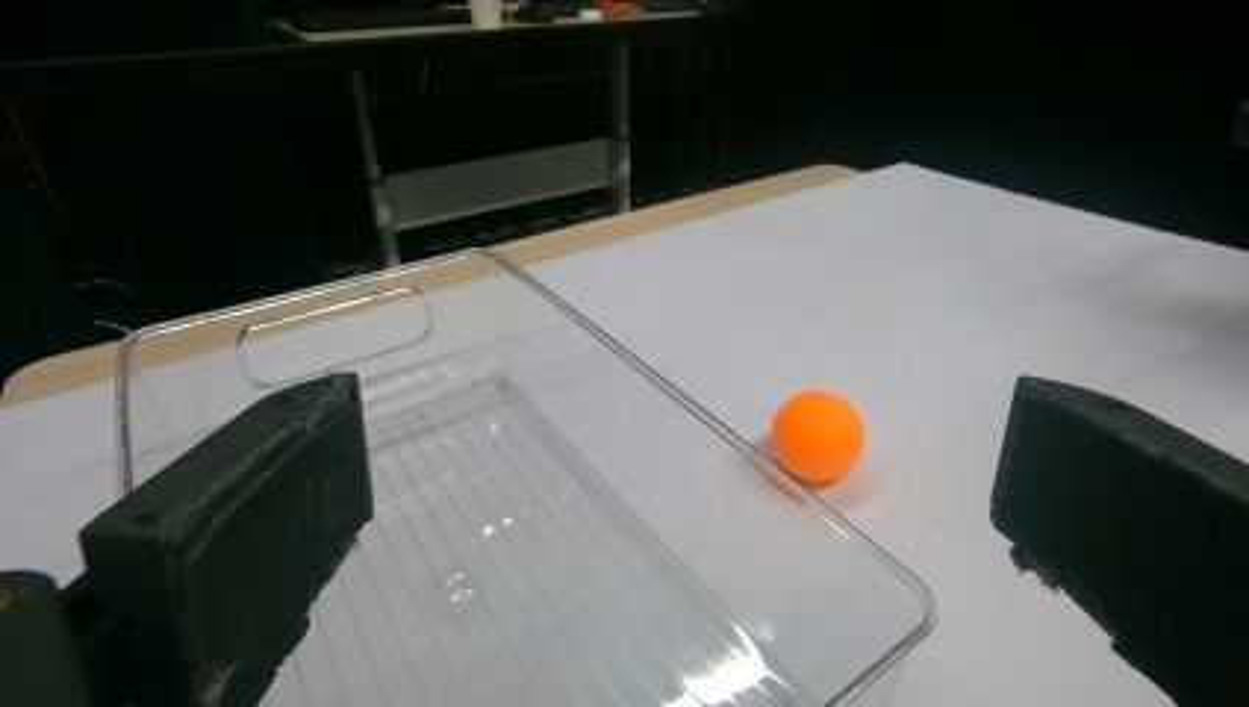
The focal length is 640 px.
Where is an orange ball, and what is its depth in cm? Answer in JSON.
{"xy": [817, 440], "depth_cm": 26.8}
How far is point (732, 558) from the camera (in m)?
0.23
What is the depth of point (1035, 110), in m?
0.70
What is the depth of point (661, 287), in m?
0.45
